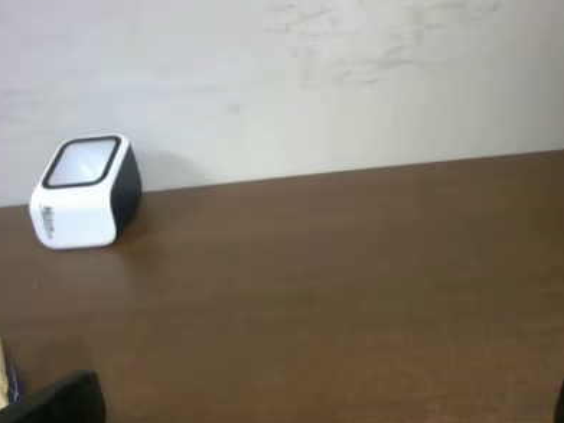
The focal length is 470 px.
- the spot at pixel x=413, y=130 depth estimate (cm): 60.3
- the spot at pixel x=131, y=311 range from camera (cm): 42.1
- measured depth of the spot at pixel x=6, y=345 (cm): 40.4
